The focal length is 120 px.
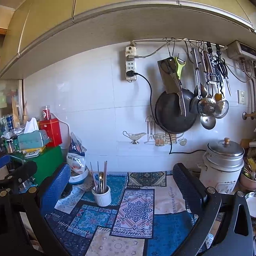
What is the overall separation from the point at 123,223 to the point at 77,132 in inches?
23.97

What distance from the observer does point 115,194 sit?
2.014ft

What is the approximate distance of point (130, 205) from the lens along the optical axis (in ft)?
1.73

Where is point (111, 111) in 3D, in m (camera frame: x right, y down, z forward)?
(-0.094, -0.097, 0.685)

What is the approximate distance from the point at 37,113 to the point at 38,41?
623mm

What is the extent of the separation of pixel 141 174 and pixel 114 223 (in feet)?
1.21

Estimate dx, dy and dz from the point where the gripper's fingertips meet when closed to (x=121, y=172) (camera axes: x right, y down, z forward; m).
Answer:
(-0.033, 0.253, 0.626)

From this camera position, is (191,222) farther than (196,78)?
No

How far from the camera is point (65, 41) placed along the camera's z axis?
1.442 feet

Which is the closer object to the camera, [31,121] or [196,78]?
[196,78]

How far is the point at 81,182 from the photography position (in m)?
0.67

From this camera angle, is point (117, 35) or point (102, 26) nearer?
point (102, 26)

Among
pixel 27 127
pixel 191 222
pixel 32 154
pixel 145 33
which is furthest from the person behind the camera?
pixel 27 127

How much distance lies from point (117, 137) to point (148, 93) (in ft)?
1.01

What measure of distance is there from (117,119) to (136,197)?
1.486 ft

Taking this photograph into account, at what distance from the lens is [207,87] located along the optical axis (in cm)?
47.6

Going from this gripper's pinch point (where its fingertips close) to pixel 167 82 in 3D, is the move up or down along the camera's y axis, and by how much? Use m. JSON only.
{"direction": "up", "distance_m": 0.255}

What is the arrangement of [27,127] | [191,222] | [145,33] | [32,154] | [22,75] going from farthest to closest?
[22,75] → [27,127] → [32,154] → [145,33] → [191,222]

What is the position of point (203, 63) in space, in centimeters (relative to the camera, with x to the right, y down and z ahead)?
(37.9, -32.2, 45.5)

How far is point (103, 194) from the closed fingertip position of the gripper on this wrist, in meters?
0.47

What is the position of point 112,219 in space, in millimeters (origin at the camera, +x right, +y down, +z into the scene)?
(-65, 416, 436)

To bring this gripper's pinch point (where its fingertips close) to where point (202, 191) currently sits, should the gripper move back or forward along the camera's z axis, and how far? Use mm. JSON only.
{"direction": "back", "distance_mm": 60}

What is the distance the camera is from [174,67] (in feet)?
1.62

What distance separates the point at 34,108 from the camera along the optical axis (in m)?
0.79

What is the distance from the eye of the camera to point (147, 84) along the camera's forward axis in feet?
2.02

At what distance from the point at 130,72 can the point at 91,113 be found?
332mm

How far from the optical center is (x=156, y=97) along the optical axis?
0.62 meters
